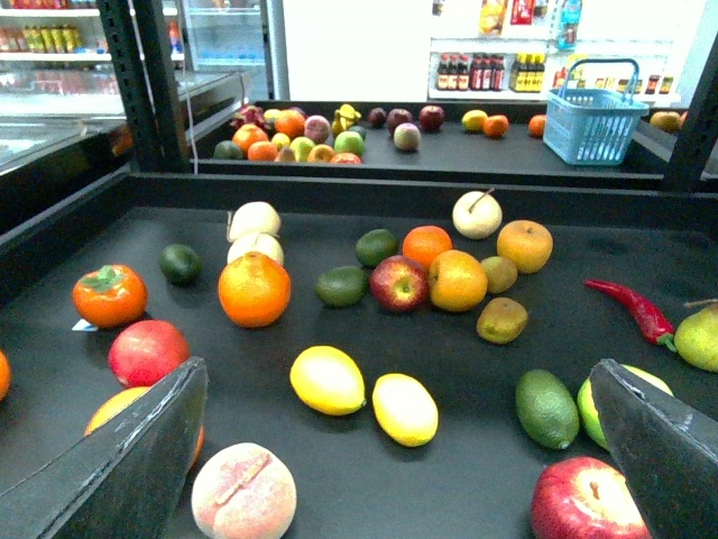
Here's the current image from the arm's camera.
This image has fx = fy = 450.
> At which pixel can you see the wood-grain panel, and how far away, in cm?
wood-grain panel not visible
> Estimate the distance from the camera to the red chilli.
64.8 cm
